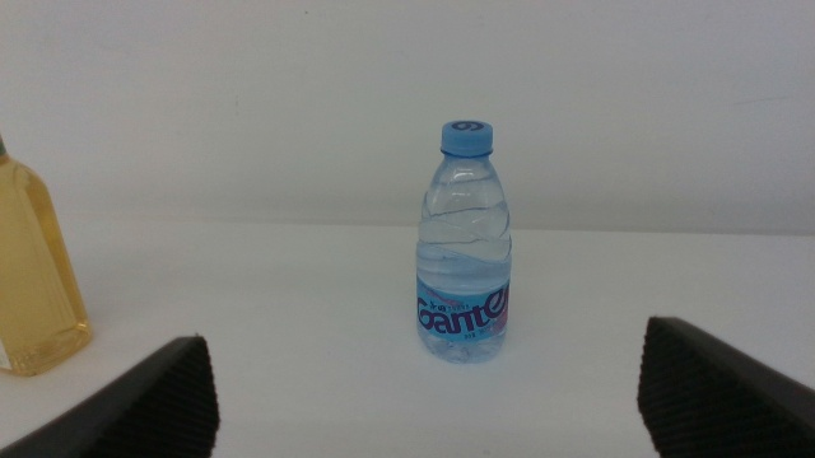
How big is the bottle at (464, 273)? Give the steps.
Real size ≈ 16.0 cm
Edge pixels: (464, 121), (464, 361)
Apparent size = 361 - 121 = 240 px
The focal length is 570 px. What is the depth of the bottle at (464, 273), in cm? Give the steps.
Depth = focal length · real size / apparent size = 570 · 16.0 / 240 = 38.0 cm
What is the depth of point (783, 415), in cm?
8.2
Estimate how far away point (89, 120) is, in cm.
63.7
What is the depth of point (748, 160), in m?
0.60
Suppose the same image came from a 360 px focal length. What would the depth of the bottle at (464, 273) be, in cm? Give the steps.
Depth = focal length · real size / apparent size = 360 · 16.0 / 240 = 24.0 cm
